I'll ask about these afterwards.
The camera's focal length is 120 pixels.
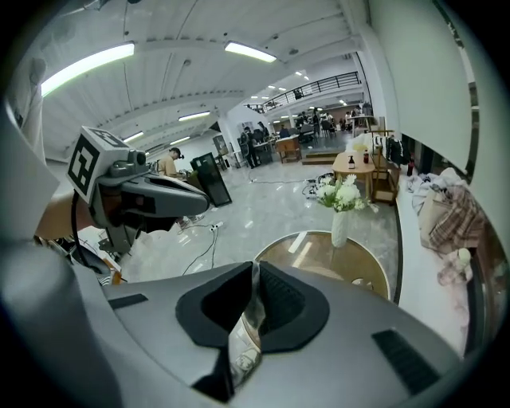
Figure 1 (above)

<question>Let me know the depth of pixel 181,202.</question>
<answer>0.13m</answer>
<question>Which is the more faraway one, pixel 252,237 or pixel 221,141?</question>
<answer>pixel 221,141</answer>
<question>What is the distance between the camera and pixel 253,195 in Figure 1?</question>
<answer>2.35m</answer>
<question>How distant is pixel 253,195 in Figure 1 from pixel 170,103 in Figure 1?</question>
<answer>3.22m</answer>
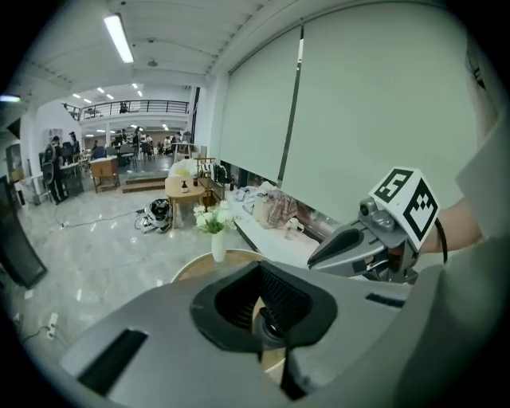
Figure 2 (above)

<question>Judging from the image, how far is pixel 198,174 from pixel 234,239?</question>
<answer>1.37m</answer>
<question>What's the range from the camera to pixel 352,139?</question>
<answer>0.59m</answer>
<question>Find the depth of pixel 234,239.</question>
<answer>1.39m</answer>
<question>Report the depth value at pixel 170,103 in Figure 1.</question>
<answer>2.15m</answer>
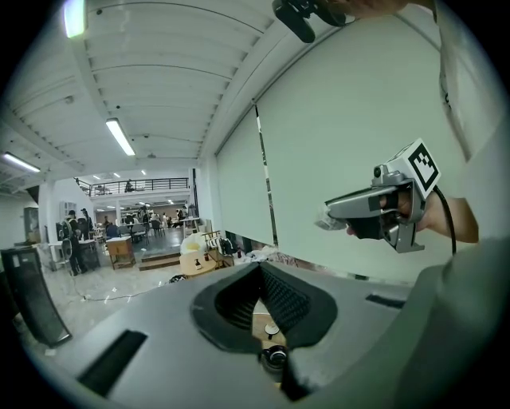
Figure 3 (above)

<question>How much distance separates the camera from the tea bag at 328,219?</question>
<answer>0.18m</answer>
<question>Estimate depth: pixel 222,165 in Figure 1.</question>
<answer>5.15m</answer>
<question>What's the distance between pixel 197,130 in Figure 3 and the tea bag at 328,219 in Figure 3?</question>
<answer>2.83m</answer>
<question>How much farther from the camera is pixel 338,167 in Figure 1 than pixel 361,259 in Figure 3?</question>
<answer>0.64m</answer>
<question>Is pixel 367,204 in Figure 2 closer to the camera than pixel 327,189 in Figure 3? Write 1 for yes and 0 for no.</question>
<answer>1</answer>
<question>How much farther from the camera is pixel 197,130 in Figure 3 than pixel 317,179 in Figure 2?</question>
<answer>1.31m</answer>
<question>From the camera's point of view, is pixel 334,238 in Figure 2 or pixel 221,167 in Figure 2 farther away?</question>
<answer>pixel 221,167 in Figure 2</answer>
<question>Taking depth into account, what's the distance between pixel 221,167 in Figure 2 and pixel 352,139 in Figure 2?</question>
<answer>1.43m</answer>
